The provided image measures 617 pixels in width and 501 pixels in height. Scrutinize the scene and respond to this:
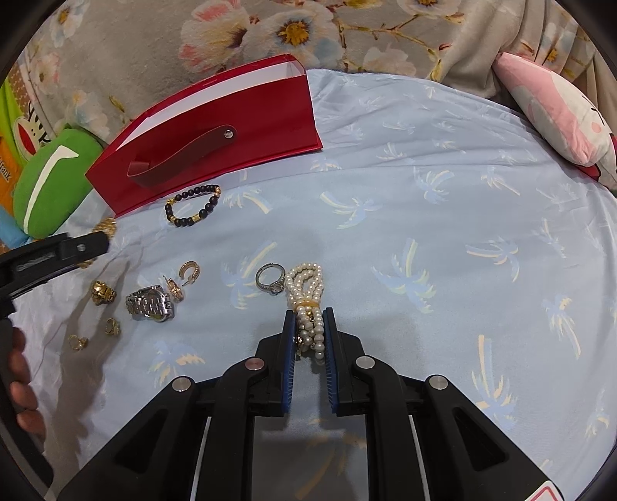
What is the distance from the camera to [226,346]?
0.13 m

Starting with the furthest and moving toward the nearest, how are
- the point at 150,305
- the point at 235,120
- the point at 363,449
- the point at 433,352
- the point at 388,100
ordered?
1. the point at 388,100
2. the point at 235,120
3. the point at 150,305
4. the point at 433,352
5. the point at 363,449

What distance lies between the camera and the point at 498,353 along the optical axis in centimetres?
9.6

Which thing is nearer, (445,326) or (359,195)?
(445,326)

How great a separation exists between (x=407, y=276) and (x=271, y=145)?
20.7cm

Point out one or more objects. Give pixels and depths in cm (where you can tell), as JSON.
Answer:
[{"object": "pearl bracelet", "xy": [304, 281]}, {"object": "silver watch", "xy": [150, 304], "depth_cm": 14.1}, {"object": "pink pillow", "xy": [558, 112]}, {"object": "silver ring", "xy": [269, 279]}]

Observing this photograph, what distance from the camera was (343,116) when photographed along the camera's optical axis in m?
0.33

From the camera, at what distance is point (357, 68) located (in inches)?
16.42

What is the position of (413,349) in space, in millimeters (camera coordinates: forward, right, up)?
(111, 55, -47)

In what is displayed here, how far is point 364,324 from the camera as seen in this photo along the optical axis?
4.94 inches

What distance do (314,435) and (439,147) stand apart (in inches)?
12.39

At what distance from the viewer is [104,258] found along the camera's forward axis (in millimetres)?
208

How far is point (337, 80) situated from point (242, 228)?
1.252 feet

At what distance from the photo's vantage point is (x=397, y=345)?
0.11 metres

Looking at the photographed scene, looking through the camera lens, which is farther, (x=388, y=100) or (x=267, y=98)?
(x=388, y=100)

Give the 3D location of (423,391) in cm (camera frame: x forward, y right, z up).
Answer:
(6.2, 3.7, -4.3)

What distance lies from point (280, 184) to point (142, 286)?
0.509 feet

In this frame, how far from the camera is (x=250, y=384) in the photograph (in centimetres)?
6.8
